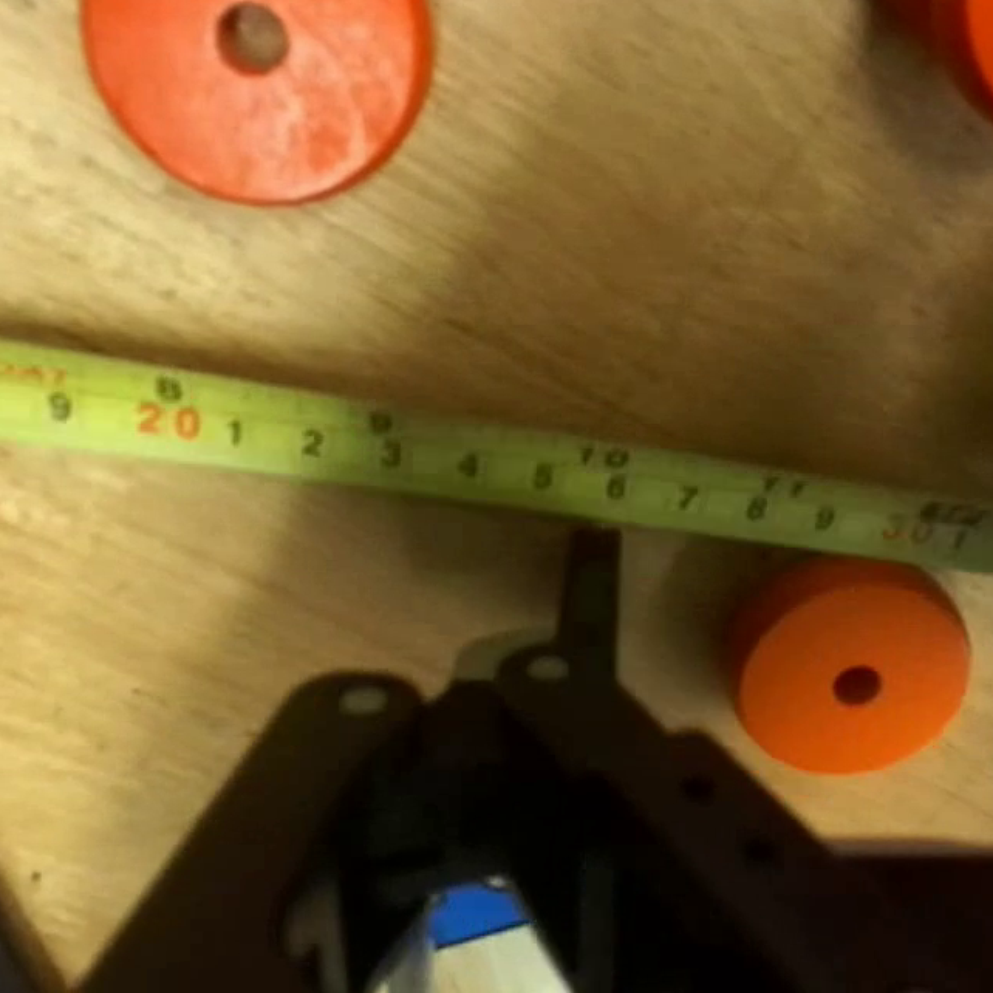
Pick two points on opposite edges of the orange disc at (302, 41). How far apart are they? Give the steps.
Physical size ≈ 3.4 cm
Edge pixels: (84, 41), (430, 41)
Apparent size = 430 - 84 = 346 px
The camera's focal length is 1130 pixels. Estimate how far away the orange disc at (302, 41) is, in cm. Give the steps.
Distance = focal length · physical size / apparent size = 1130 · 3.4 / 346 = 11.1 cm
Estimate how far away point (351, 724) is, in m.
0.109
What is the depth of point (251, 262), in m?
0.137
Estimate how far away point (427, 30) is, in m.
0.121
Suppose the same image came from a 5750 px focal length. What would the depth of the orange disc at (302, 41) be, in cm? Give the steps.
Distance = focal length · physical size / apparent size = 5750 · 3.4 / 346 = 56.5 cm
